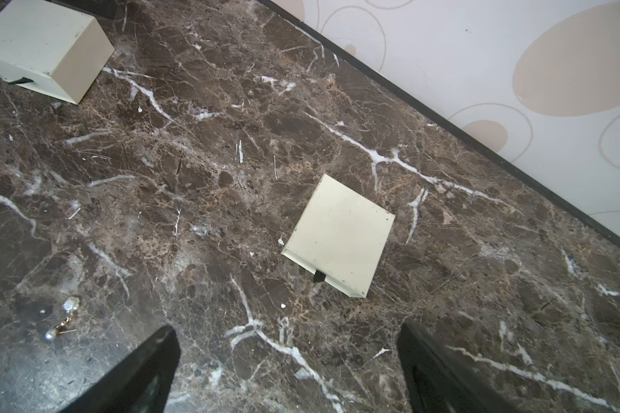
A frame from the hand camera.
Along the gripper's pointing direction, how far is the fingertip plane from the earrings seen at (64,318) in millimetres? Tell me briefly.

About 70 mm, forward only.

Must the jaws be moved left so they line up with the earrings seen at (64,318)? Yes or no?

yes

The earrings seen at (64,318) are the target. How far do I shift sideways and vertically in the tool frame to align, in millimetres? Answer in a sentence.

Go 190 mm to the left and 79 mm down.

